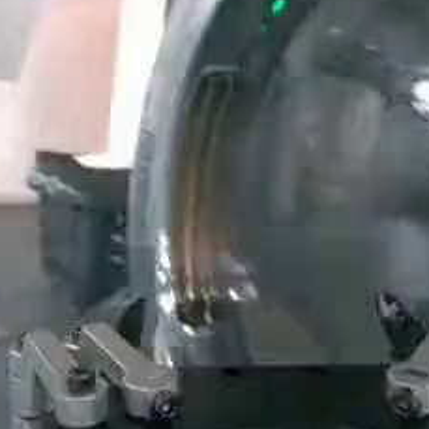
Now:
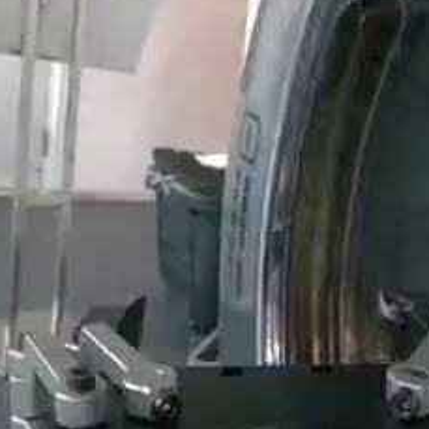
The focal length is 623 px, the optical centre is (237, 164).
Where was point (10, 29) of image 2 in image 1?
out of view
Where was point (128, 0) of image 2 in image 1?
[11, 15]
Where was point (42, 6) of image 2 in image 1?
out of view
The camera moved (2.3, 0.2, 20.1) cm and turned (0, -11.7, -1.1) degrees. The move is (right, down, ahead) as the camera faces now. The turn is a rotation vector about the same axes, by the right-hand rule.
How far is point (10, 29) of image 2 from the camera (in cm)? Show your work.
In image 1: out of view, so can't triangulate
Estimated depth ≈ 136.6 cm
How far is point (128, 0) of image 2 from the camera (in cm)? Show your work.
In image 1: (11, 15)
Lens distortion: small
With the camera's turn undone = (11, 15) rotated by (0, 11.7, 1.1) degrees = (149, 19)
Disparity in x = 149 - 128 = 21 px
Pixels from centre = 149 - 237 = -88 px
Depth = (focal length * move right - pixels from centre * move ahead) / disparity = (623 * 2.3 - (-88) * 20.1) / 21 = (1432.9 - (-1768.8)) / 21 = 3201.7 / 21 = 152.5 cm
